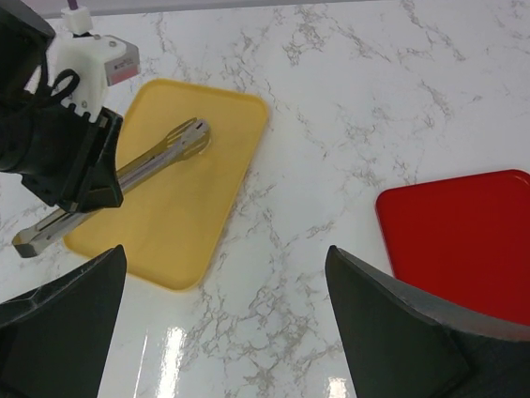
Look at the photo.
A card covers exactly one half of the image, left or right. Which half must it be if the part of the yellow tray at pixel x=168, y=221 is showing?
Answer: right
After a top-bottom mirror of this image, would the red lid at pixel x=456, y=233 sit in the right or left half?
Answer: right
